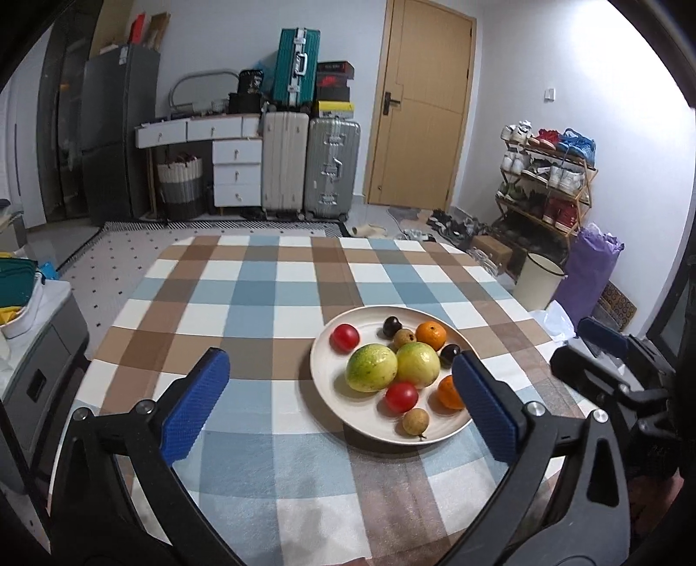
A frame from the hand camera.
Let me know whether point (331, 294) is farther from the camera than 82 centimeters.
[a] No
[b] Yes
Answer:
a
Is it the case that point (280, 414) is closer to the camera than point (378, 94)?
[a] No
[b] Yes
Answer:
b
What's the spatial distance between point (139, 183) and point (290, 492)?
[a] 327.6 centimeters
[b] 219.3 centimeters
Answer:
b
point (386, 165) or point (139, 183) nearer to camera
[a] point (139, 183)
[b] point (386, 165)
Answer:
a
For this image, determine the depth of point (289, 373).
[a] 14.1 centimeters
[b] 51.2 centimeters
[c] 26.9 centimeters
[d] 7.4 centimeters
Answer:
c
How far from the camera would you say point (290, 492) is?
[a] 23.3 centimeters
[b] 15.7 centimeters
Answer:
b
